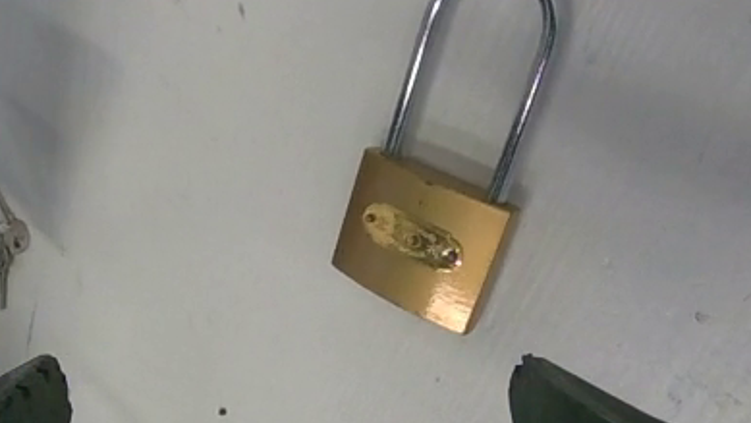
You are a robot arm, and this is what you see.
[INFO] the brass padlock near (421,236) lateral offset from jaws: 0.042 meters right.
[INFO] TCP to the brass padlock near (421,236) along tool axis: 0.087 meters.
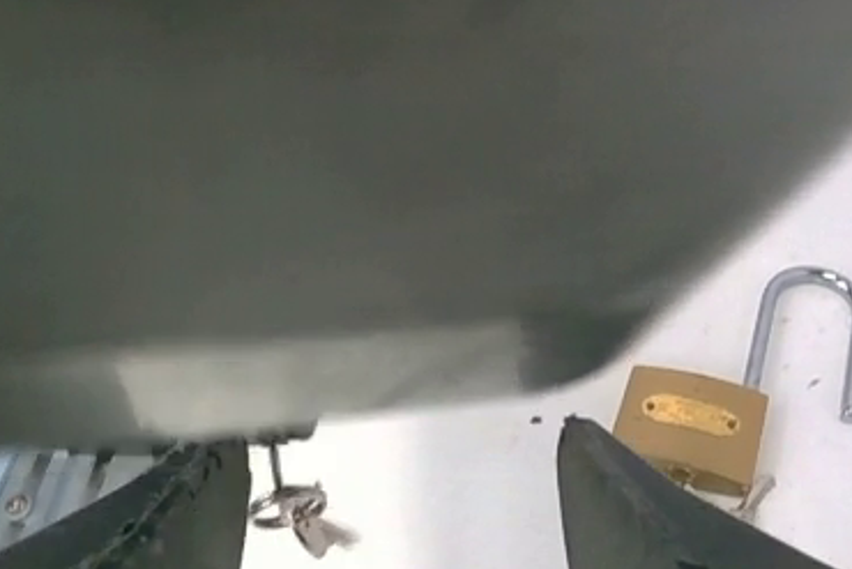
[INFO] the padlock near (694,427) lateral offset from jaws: 0.113 meters right.
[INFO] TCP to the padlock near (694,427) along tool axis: 0.116 meters.
